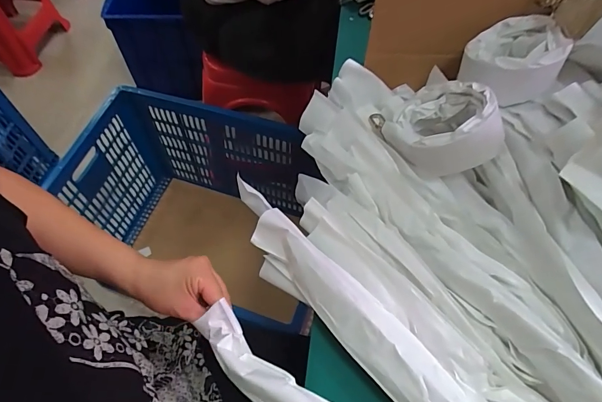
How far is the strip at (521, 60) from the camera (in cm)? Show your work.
Edges: (553, 19), (499, 105)
Real size ≈ 10.8 cm
Size in pixels = √((553 − 499)² + (105 − 19)²) = 102 px
Focal length ≈ 370 px
Depth = focal length × real size ÷ size in pixels = 370 × 10.8 ÷ 102 = 39.2 cm
